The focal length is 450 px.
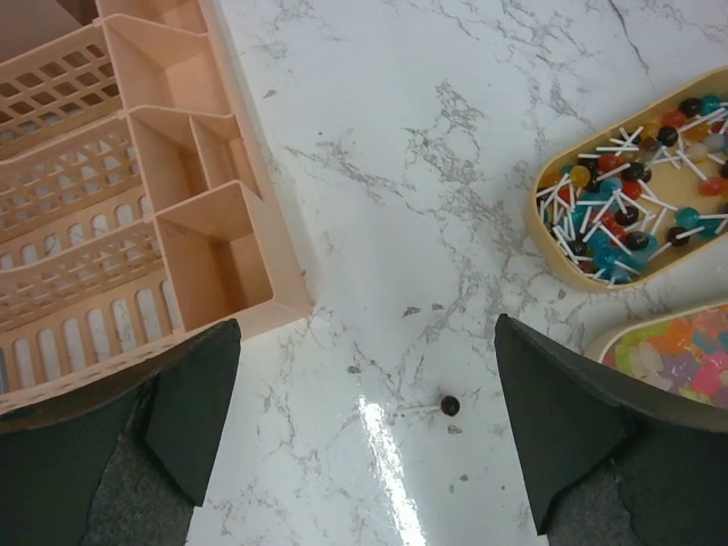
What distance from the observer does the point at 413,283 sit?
34.8 cm

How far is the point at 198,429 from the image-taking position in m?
0.114

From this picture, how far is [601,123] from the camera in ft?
1.149

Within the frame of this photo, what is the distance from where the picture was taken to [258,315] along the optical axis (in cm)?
28.7

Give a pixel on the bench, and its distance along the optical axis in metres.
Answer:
[455,135], 0.364 metres

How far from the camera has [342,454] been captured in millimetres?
332

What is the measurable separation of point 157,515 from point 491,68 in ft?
1.263

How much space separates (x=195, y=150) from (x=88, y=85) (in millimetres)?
109

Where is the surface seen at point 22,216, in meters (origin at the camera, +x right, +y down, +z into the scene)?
(-0.299, -0.050, 0.378)

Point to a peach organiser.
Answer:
[135,193]

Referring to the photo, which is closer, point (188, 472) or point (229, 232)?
point (188, 472)

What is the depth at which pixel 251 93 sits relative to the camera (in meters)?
0.397

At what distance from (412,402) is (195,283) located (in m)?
0.178

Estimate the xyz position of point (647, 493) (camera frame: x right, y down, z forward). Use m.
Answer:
(0.043, 0.034, 0.068)

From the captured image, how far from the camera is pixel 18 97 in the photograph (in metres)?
0.357

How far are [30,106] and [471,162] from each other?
372 mm

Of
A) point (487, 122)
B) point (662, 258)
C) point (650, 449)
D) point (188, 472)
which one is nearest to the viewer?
point (650, 449)

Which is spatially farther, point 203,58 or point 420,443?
point 203,58

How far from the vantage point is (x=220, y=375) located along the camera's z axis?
0.130 m
